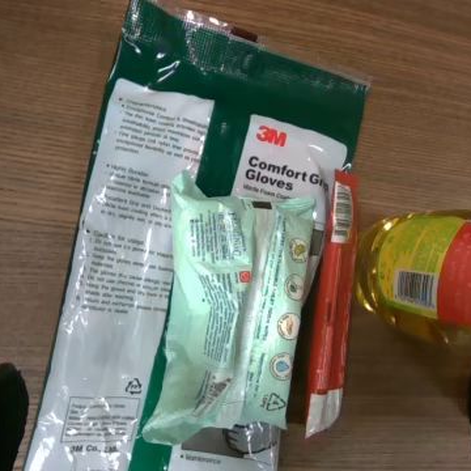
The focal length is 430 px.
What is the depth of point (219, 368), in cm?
18.9
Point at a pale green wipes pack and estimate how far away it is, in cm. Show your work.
Pixel: (242, 236)
Edges: (216, 426), (244, 197)
Apparent span = √((244 − 216)² + (426 − 197)²) = 231 px
True span ≈ 10.8 cm
Distance from the camera = focal length × true span ÷ apparent span = 430 × 10.8 ÷ 231 = 20.1 cm
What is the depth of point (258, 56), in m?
0.227
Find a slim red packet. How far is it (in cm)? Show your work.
Pixel: (330, 335)
Edges: (321, 429), (346, 173)
Apparent span = √((346 − 321)² + (429 − 173)²) = 257 px
True span ≈ 14.2 cm
Distance from the camera = focal length × true span ÷ apparent span = 430 × 14.2 ÷ 257 = 23.8 cm
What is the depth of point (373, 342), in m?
0.259
